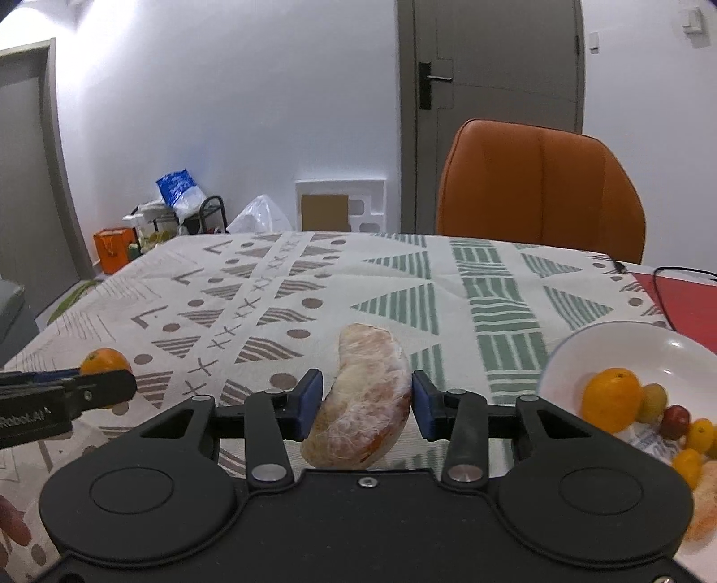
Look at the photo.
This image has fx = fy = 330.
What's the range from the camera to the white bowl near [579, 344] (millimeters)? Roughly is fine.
187

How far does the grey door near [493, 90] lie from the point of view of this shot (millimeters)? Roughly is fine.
1247

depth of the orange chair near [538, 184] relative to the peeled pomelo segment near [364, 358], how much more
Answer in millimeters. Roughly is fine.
470

